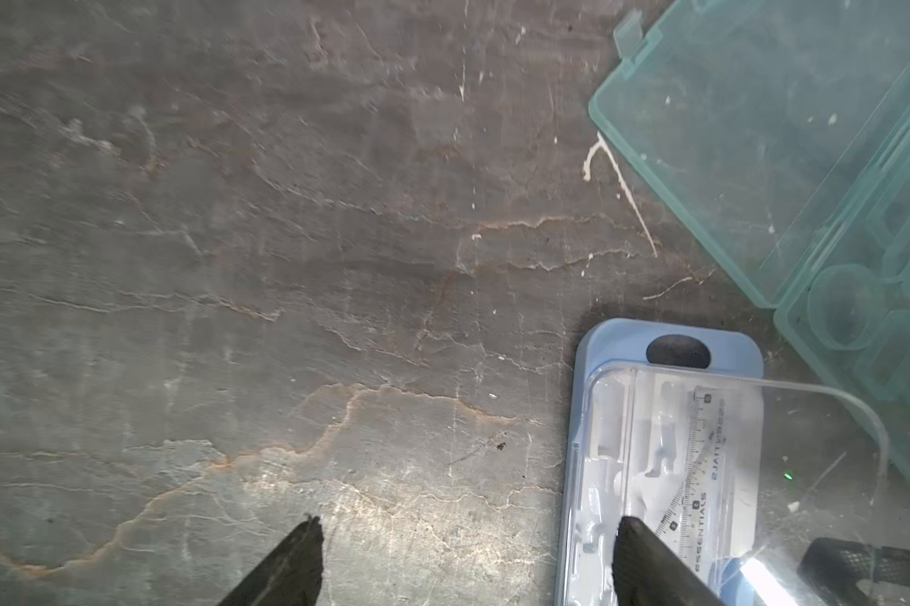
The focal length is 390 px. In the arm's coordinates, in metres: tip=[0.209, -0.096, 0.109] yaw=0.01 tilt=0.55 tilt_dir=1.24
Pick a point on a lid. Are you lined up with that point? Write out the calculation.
Lid: pixel (743, 464)
Where the gripper would land: (428, 450)
Gap right in the picture ≈ 0.161 m
Gap up in the picture ≈ -0.010 m
Picture right, in the arm's axes = (cos(yaw), sin(yaw)) = (cos(0.01), sin(0.01)) = (1.000, 0.010)
Picture up, in the arm's axes = (-sin(yaw), cos(yaw)) = (-0.010, 1.000)
Move = gap right * picture right + gap up * picture up = 0.161 * (1.000, 0.010) + (-0.010) * (-0.010, 1.000) = (0.161, -0.008) m
Target = tip + move = (0.209, -0.096) + (0.161, -0.008) = (0.370, -0.104) m
Distance to move = sqrt(0.161^2 + (-0.008)^2) = 0.161 m
Lined up (within 0.02 m)? 0.161 >= 0.02, so no
